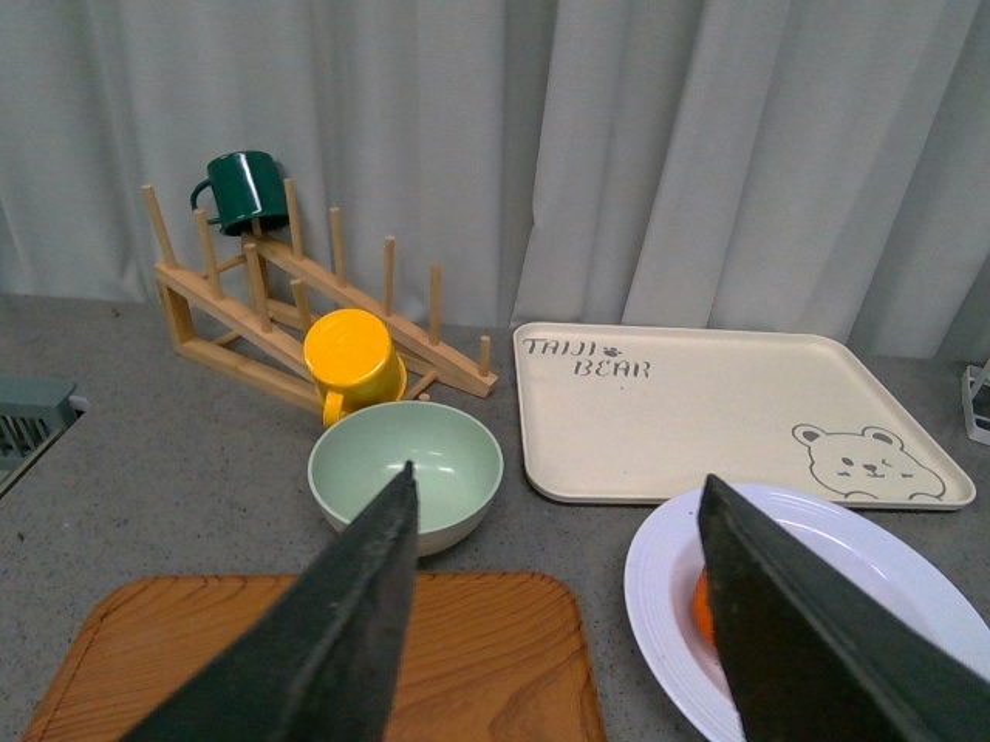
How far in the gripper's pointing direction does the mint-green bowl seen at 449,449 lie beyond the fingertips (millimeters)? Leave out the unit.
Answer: 320
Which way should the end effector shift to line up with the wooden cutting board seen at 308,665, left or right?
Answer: left
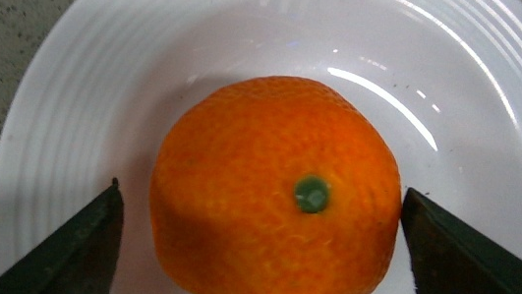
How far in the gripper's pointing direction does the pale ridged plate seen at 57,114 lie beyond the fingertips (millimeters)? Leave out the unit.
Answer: 26
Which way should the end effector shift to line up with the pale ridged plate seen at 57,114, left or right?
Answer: left
